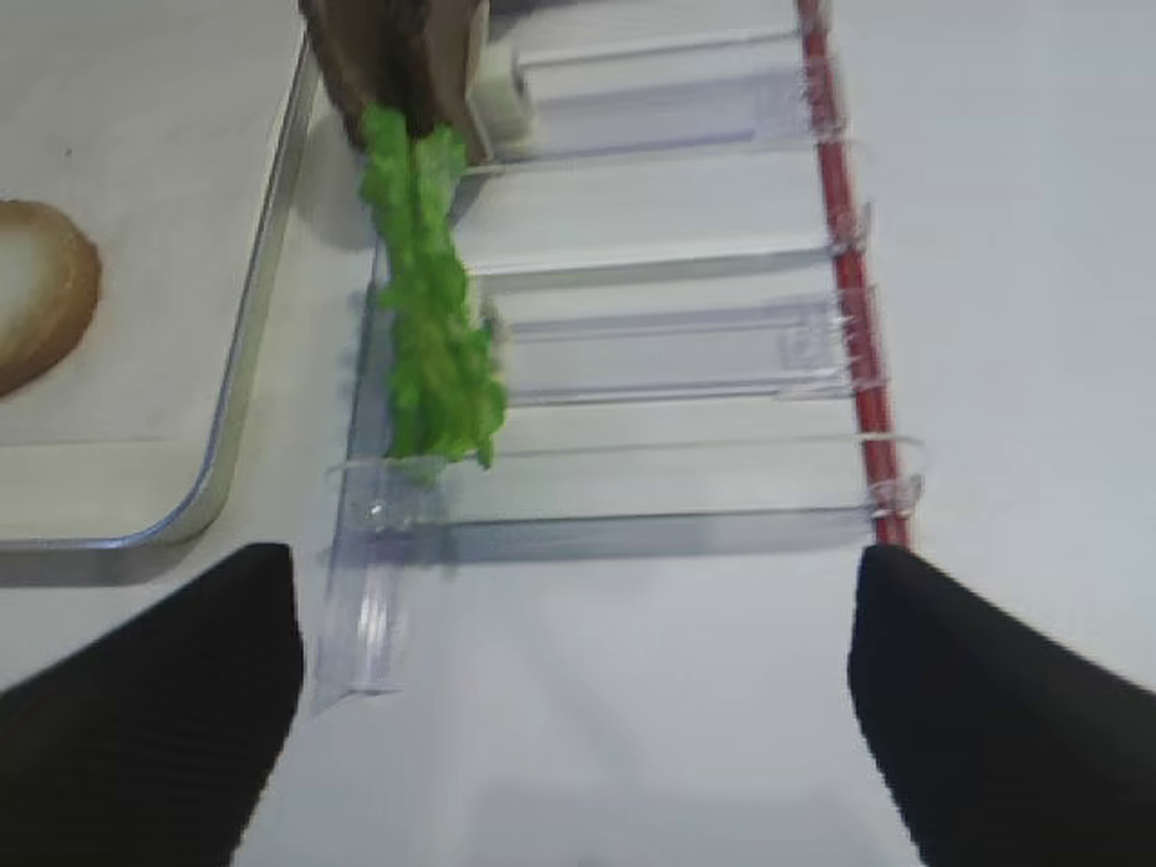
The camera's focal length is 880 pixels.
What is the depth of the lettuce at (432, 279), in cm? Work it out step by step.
Real size ≈ 8.8 cm
Edge pixels: (419, 141), (450, 461)
Size in the image = sqrt((450 - 419)^2 + (461 - 141)^2) = 321 px
Depth = focal length * real size / size in the image = 880 * 8.8 / 321 = 24.1 cm
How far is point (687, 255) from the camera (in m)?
0.338
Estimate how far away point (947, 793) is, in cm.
9.5
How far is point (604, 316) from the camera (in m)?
0.331
